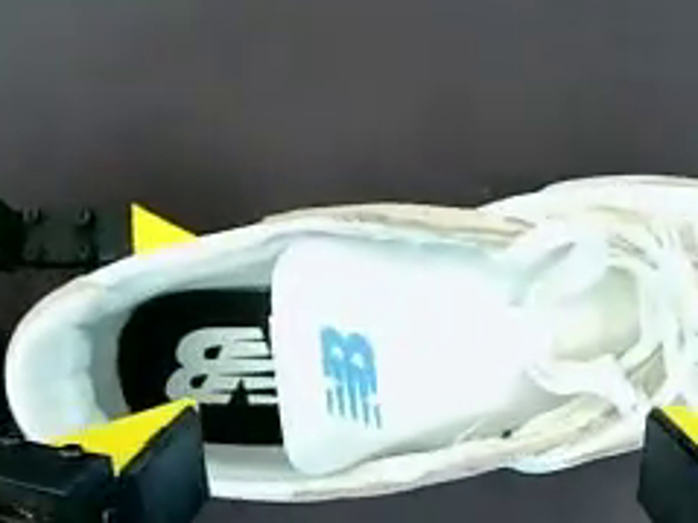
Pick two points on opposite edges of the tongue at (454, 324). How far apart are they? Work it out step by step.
Physical span ~ 5.1 cm
Edges: (454, 249), (454, 439)
Span in the image = 439 - 249 = 190 px
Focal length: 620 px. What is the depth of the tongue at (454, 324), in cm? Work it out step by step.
Depth = focal length * physical span / span in the image = 620 * 5.1 / 190 = 16.6 cm
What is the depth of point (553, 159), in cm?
26.5
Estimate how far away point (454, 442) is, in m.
0.153
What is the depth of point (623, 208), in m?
0.182
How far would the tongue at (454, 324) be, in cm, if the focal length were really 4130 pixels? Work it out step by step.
Depth = focal length * physical span / span in the image = 4130 * 5.1 / 190 = 110.9 cm
